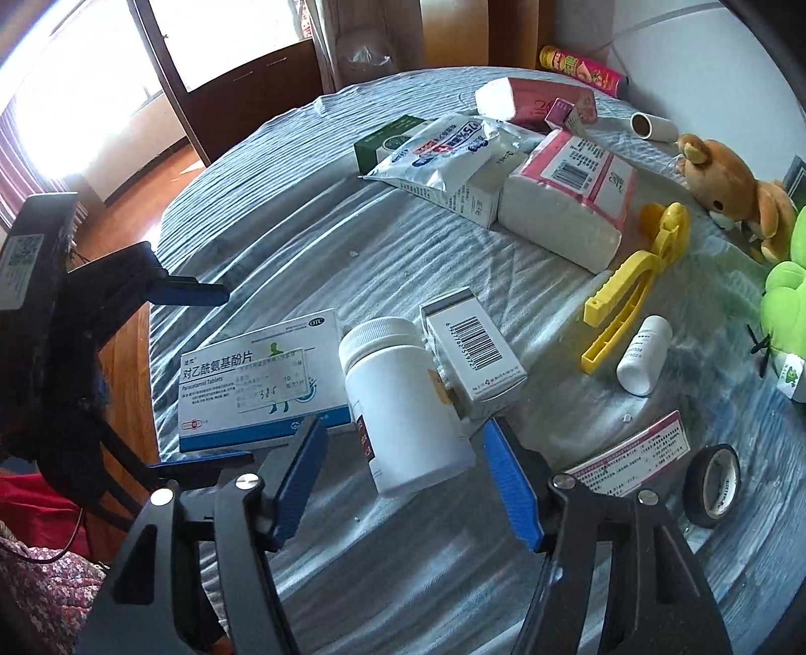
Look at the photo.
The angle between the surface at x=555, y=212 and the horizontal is 87°.
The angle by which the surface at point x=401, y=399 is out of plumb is 87°.
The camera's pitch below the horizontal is 61°.
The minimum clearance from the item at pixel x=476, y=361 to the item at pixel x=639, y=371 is 0.068m.
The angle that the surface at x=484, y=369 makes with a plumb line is 86°.
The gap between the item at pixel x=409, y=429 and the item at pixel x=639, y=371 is 0.102m.
